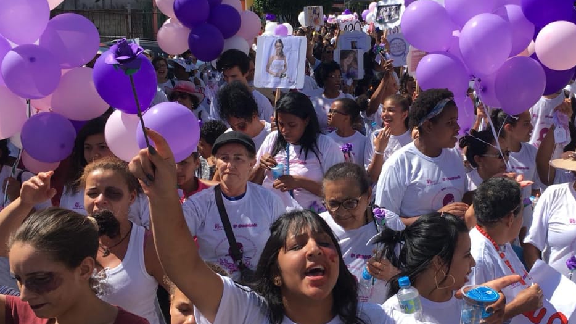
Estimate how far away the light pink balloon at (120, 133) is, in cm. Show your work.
Edges: (121, 111), (123, 160)
Actual size ~ 23.7 cm
Apparent size = sqrt((123 - 121)**2 + (160 - 111)**2) = 49 px
Focal length ~ 640 px
Distance = focal length * actual size / apparent size = 640 * 23.7 / 49 = 309.6 cm
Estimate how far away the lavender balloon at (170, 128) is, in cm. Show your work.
Edges: (136, 132), (200, 132)
Actual size ~ 30.4 cm
Apparent size = 200 - 136 = 64 px
Distance = focal length * actual size / apparent size = 640 * 30.4 / 64 = 304.0 cm
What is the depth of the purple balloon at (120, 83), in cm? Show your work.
Edges: (93, 81), (156, 81)
Actual size ~ 26.8 cm
Apparent size = 156 - 93 = 63 px
Distance = focal length * actual size / apparent size = 640 * 26.8 / 63 = 272.3 cm
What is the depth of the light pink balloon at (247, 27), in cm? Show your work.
Edges: (252, 11), (246, 40)
Actual size ~ 35.1 cm
Apparent size = sqrt((252 - 246)**2 + (40 - 11)**2) = 30 px
Distance = focal length * actual size / apparent size = 640 * 35.1 / 30 = 748.8 cm
